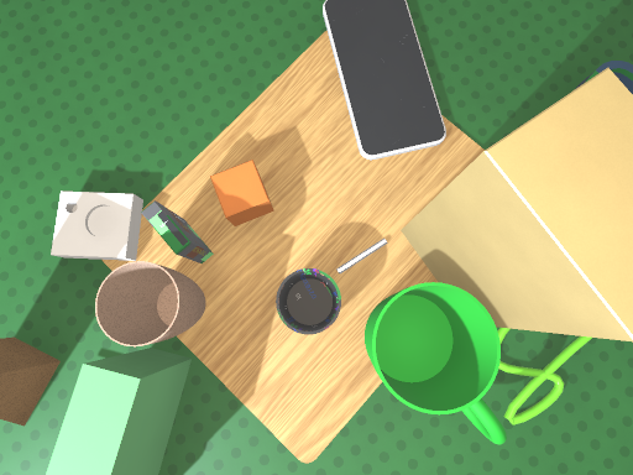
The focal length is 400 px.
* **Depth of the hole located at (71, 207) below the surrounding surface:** 0.9 centimeters
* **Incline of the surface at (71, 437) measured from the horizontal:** 0°
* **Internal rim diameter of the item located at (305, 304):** 4.4 centimeters
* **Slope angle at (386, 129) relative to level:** 0°
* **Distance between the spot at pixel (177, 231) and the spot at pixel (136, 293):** 6.3 centimeters
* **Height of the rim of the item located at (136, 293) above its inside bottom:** 7.9 centimeters
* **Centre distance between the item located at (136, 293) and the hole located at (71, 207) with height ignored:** 11.8 centimeters
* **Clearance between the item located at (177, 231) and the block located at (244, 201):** 2.8 centimeters
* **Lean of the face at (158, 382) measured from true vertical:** 0°
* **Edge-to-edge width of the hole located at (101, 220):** 2.7 centimeters
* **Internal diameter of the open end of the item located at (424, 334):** 7.5 centimeters
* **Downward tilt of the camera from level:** 80°
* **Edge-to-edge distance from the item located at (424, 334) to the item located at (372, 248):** 3.7 centimeters
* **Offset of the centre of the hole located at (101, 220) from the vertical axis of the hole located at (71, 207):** 2.8 centimeters
